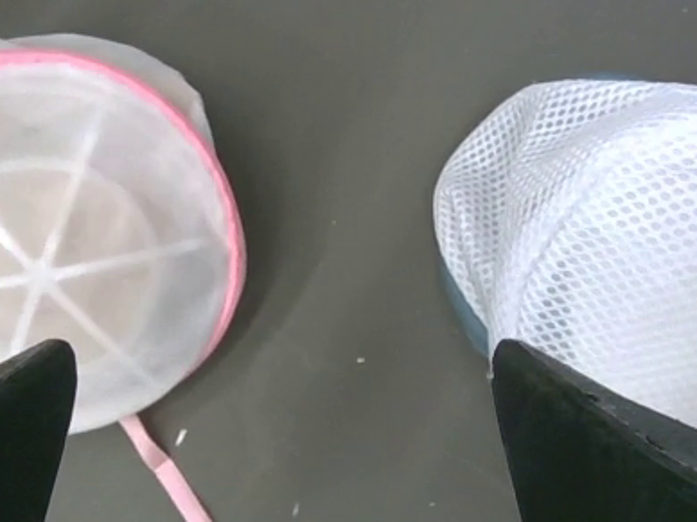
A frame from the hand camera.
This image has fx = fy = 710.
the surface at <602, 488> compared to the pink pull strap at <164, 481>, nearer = The surface at <602, 488>.
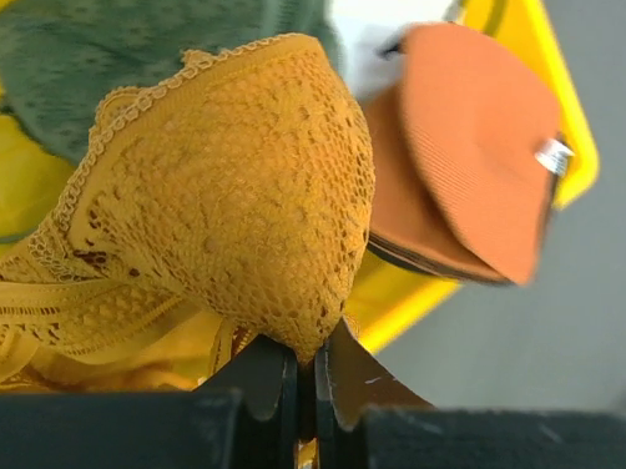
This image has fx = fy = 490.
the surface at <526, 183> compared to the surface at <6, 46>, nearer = The surface at <6, 46>.
